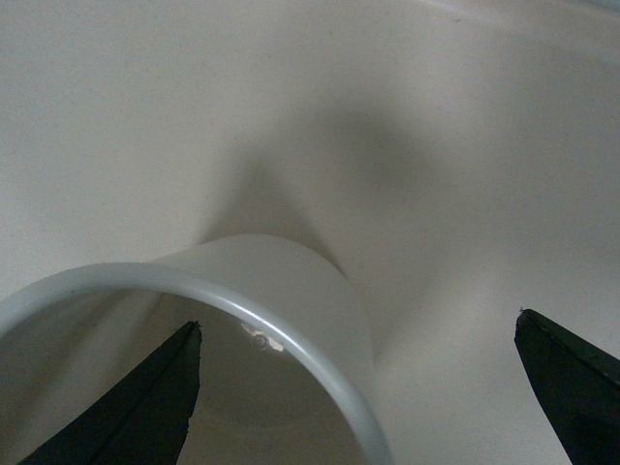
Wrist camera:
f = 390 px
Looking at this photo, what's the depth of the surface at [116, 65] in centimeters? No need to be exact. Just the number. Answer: 16
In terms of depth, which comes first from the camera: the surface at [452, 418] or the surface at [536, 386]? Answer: surface at [536, 386]
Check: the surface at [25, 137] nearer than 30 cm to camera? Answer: Yes.
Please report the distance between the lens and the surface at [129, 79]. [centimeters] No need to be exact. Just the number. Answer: 16
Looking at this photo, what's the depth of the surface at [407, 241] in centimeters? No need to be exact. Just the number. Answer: 15
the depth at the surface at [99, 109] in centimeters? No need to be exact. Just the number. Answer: 16
